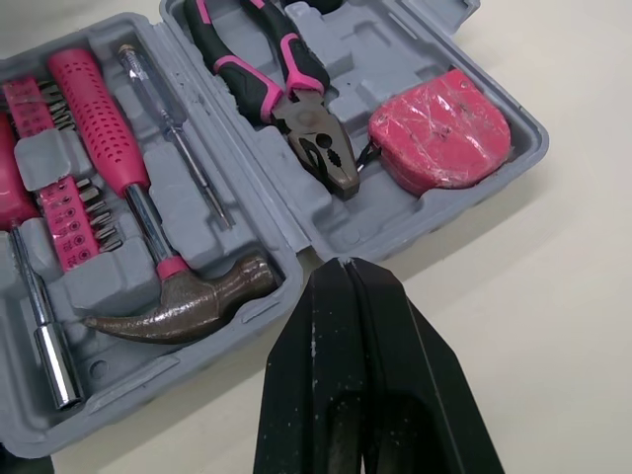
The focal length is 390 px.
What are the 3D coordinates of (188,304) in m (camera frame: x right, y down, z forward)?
(-0.049, 0.025, 0.150)

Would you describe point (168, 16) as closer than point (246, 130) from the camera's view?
No

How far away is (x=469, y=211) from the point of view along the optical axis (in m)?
0.176

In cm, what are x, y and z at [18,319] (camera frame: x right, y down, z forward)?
(-12.4, 3.3, 16.0)

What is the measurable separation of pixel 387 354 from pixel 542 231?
14.4 cm

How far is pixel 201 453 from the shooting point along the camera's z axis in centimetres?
14.6

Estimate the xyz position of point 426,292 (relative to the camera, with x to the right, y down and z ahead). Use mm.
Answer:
(47, 23, 164)

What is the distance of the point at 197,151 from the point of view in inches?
7.14

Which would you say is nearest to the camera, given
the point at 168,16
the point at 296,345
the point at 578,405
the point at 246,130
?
the point at 296,345

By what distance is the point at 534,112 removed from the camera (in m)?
0.197

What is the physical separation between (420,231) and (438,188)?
24mm

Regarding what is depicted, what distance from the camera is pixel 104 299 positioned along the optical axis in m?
0.156

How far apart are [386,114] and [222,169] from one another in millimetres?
80

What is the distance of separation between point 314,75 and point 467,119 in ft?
0.254

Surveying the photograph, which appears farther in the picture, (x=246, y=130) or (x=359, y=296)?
(x=246, y=130)

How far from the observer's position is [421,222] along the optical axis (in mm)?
160

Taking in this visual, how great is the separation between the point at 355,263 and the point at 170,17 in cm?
20.4

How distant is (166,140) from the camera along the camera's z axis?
194mm

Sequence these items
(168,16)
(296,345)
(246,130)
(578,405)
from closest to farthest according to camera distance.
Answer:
(296,345) → (578,405) → (246,130) → (168,16)

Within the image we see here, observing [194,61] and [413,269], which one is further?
[194,61]

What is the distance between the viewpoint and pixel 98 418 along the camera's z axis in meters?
0.138

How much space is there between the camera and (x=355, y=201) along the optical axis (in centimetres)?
17.6

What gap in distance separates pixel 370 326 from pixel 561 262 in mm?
139
